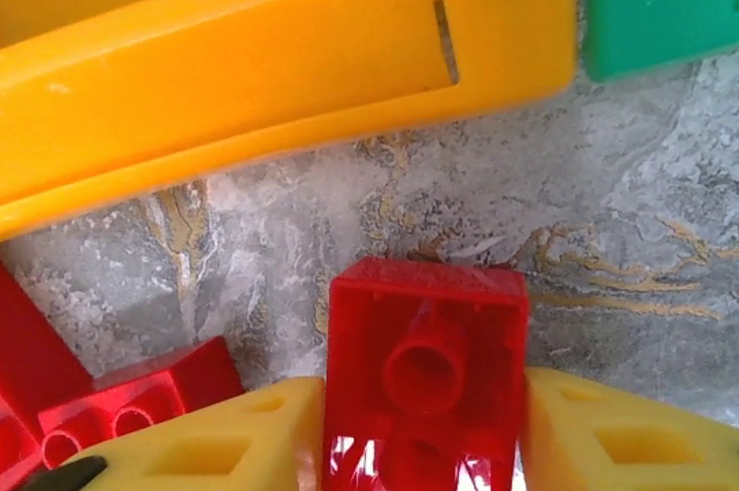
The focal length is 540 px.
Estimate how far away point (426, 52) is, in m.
0.067
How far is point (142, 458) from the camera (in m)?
0.064
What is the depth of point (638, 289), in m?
0.102
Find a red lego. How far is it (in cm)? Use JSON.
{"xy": [428, 337], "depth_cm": 8.0}
